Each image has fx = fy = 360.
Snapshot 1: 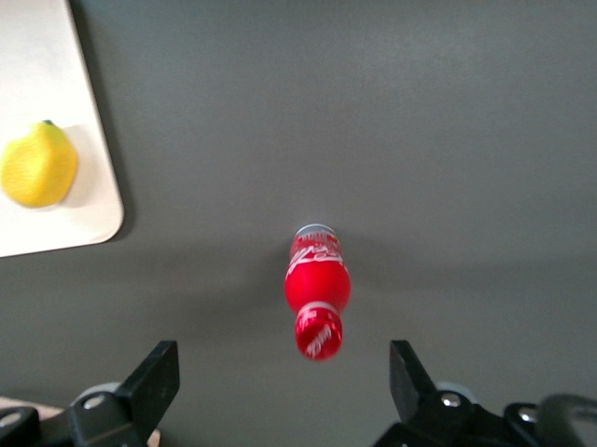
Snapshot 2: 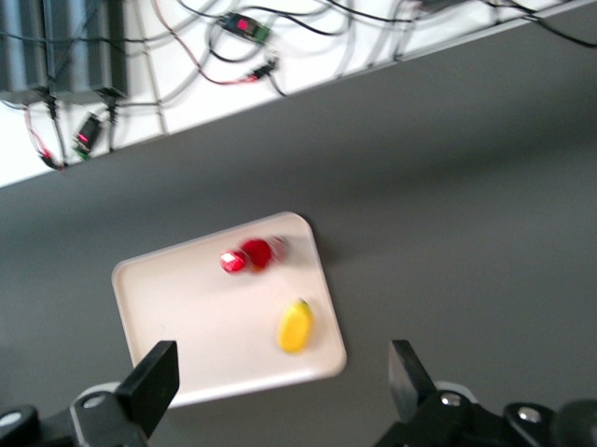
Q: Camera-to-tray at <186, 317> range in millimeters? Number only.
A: 616
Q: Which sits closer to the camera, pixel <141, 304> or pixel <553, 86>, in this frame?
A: pixel <553, 86>
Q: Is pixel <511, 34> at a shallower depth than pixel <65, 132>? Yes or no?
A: Yes.
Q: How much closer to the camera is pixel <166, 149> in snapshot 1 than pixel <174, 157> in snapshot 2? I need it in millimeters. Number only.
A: 275
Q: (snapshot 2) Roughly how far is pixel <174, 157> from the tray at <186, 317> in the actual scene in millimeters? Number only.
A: 276
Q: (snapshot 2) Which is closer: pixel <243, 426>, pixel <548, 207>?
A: pixel <548, 207>
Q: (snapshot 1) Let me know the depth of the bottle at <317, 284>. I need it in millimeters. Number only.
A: 221
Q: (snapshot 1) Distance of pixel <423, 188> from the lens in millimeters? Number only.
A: 355
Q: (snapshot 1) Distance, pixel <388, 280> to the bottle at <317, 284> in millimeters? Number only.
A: 176
